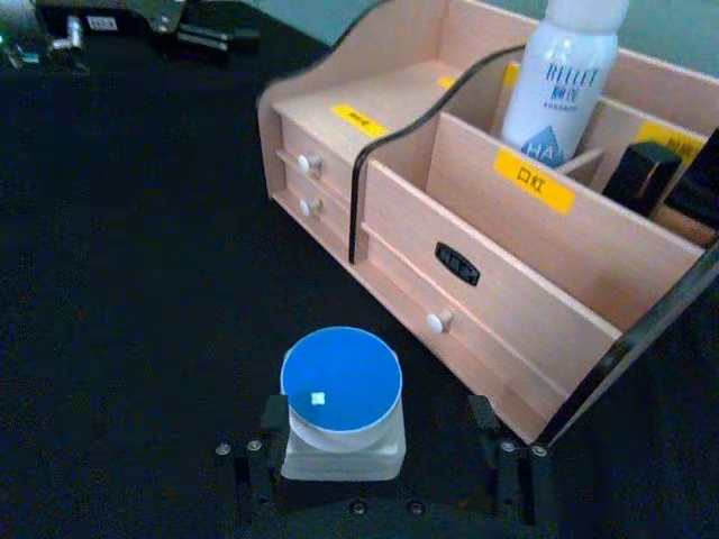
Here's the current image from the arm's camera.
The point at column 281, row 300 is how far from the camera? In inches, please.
That's 11.8 inches.
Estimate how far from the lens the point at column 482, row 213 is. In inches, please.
Close to 11.0 inches.
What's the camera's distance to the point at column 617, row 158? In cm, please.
25.7 centimeters from the camera.
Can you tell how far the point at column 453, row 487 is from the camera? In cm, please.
Maybe 21.9 centimeters.
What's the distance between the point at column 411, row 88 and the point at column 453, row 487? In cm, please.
Straight line: 28.7 centimeters.
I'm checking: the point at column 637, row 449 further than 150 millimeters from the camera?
Yes.
